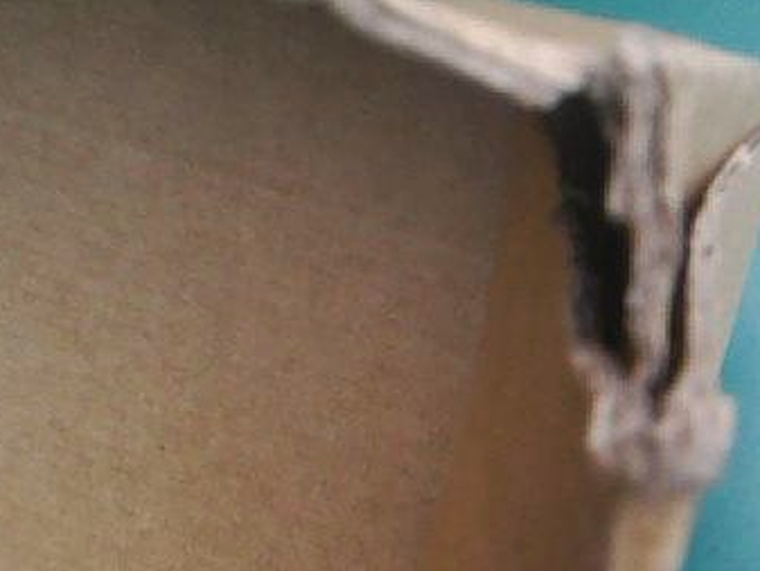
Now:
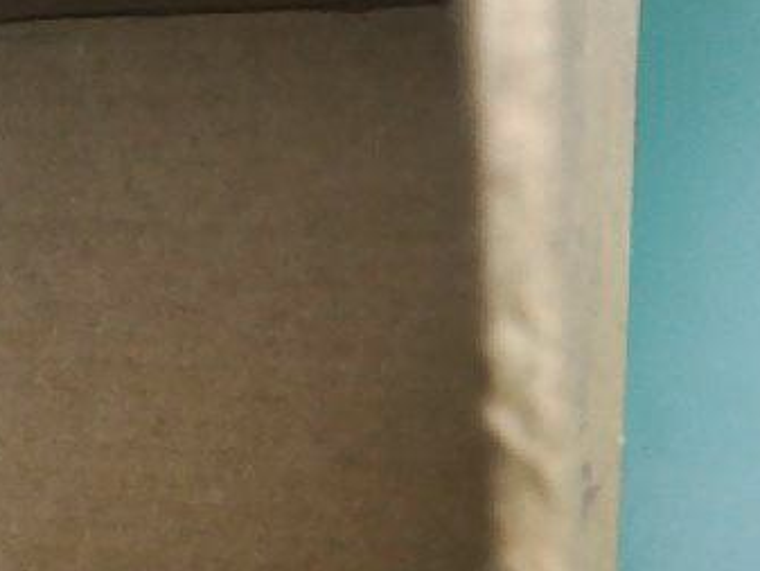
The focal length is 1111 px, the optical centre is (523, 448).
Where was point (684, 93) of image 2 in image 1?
out of view
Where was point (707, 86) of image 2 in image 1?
out of view
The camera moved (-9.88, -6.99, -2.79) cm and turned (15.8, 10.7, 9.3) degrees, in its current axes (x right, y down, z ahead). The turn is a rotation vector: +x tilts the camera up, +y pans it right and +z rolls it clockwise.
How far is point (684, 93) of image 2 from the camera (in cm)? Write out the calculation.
Match in image 1: out of view, so can't triangulate
Depth: about 35.5 cm
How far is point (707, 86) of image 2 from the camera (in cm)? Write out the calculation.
Match in image 1: out of view, so can't triangulate
Depth: about 35.5 cm
